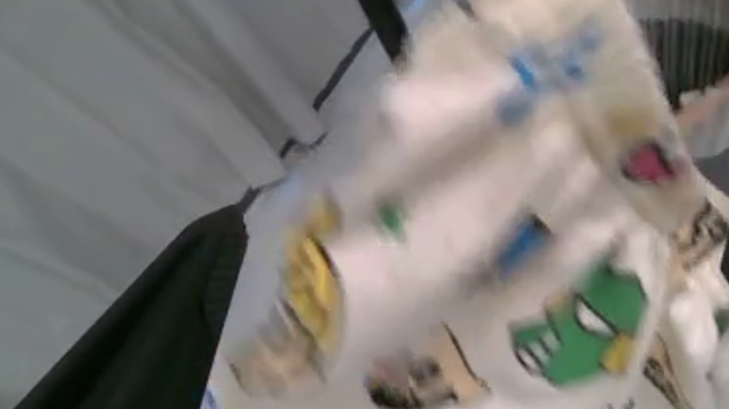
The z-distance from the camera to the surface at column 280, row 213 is 1618 millimetres.
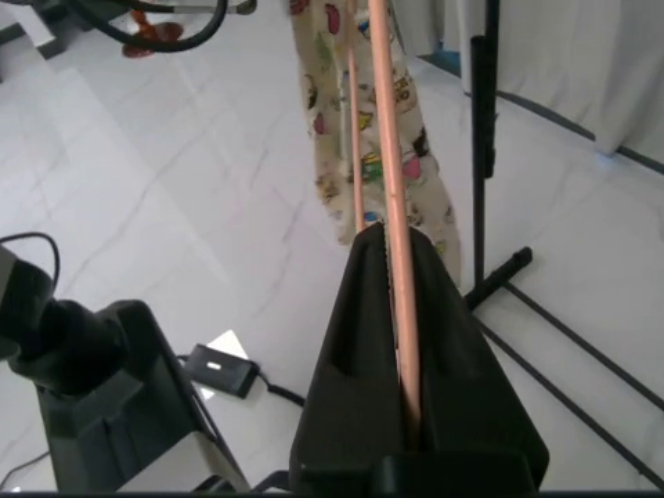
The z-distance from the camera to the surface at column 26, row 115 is 2645 millimetres.
